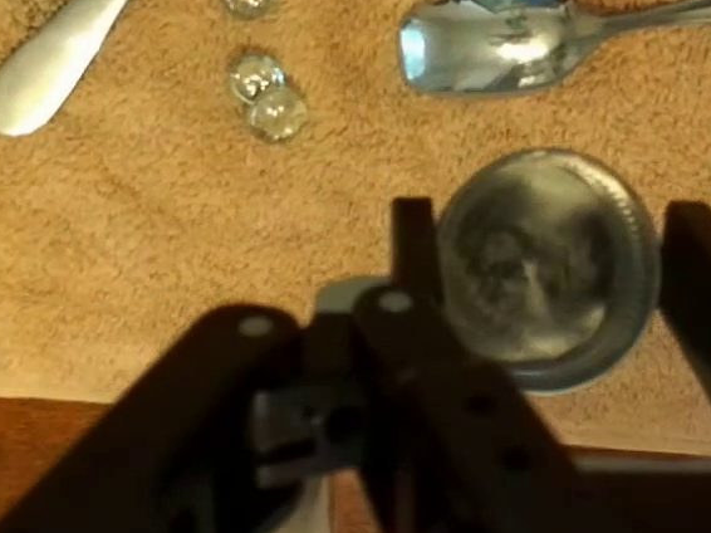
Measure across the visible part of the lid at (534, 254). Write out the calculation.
True span: about 4.6 cm
Endpoints: (458, 189), (636, 341)
Span in pixels = sqrt((636 - 458)^2 + (341 - 189)^2) = 234 px
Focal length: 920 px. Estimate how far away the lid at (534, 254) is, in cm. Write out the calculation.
Depth = focal length * true span / span in pixels = 920 * 4.6 / 234 = 18.1 cm
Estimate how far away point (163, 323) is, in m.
0.326
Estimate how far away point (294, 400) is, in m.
0.115
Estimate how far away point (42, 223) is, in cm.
31.4
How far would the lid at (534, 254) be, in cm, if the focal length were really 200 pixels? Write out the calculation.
Depth = focal length * true span / span in pixels = 200 * 4.6 / 234 = 3.9 cm
